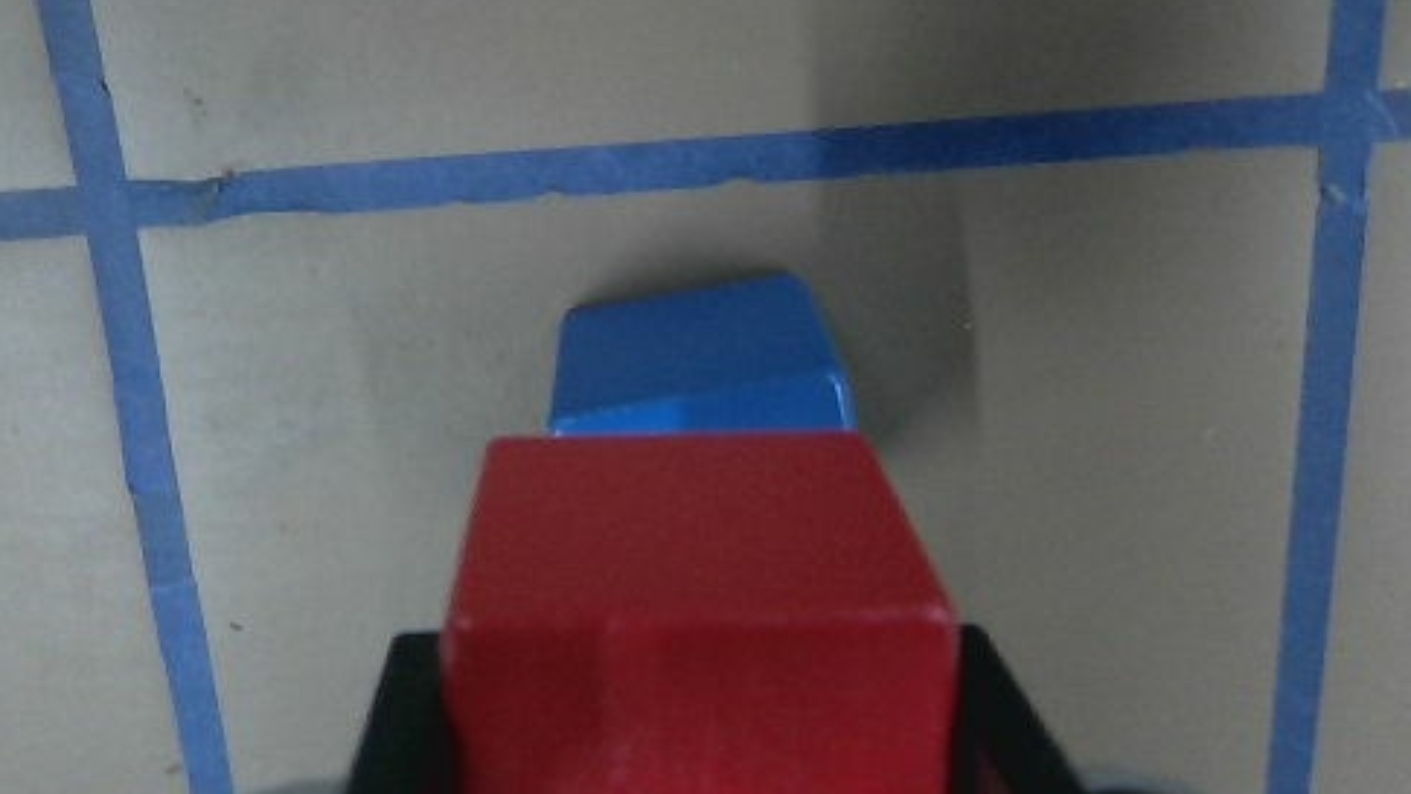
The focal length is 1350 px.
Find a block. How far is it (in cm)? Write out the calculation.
Location: (705, 638)
Endpoints: (446, 673), (955, 673)
Span in the image = 955 - 446 = 509 px
Real span ≈ 5.1 cm
Depth = focal length * real span / span in the image = 1350 * 5.1 / 509 = 13.5 cm
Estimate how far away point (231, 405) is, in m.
0.275
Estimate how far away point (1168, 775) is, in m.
0.297
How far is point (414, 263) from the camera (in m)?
0.266
